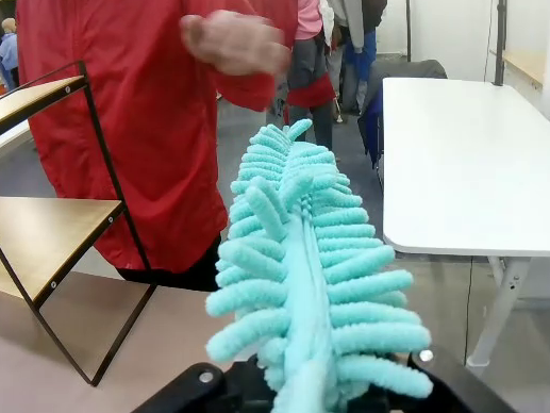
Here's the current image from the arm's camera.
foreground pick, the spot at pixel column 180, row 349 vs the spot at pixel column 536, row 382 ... the spot at pixel column 180, row 349
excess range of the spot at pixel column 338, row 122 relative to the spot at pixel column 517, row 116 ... 236.4 centimetres
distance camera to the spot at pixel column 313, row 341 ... 9.2 centimetres
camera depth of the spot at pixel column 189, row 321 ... 52.1 centimetres
